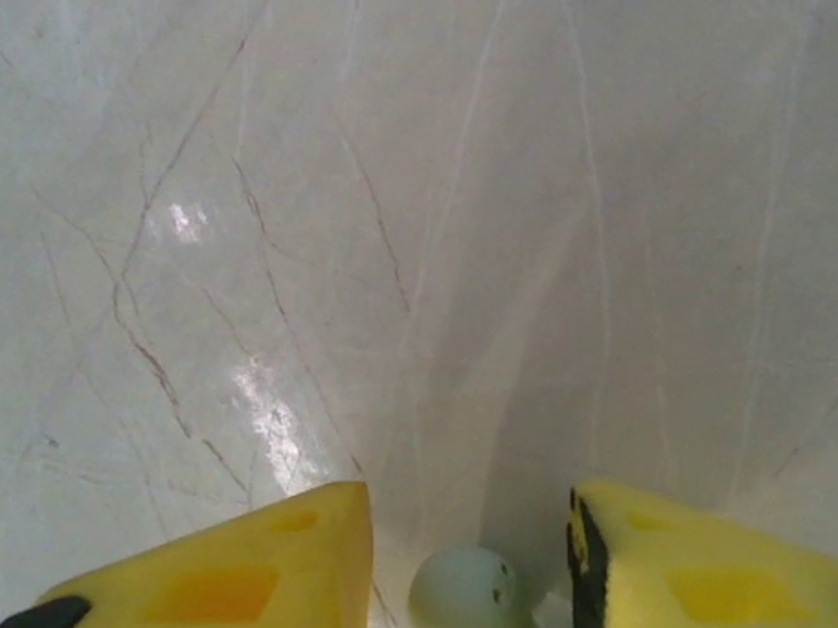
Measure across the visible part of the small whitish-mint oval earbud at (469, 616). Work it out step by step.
True size ≈ 1.6 cm
Endpoints: (410, 616), (532, 616)
Size in pixels = 532 - 410 = 122 px
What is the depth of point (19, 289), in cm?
11.0
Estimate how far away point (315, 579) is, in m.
0.066
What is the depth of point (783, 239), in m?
0.087
